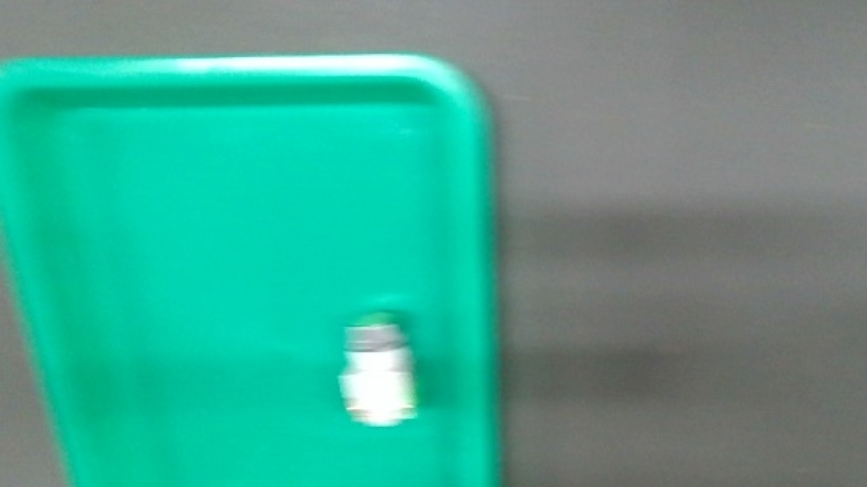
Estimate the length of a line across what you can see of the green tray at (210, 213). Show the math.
True size ~ 26.9 cm
Opposite edges: (26, 326), (494, 321)
Apparent size = sqrt((494 - 26)**2 + (326 - 321)**2) = 468 px
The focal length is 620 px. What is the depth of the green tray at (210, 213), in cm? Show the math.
Distance from the camera = focal length * true size / apparent size = 620 * 26.9 / 468 = 35.6 cm
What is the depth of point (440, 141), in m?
0.344
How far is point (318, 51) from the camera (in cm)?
33.0
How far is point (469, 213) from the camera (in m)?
0.328
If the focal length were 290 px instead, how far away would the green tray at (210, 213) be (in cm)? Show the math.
Distance from the camera = focal length * true size / apparent size = 290 * 26.9 / 468 = 16.7 cm
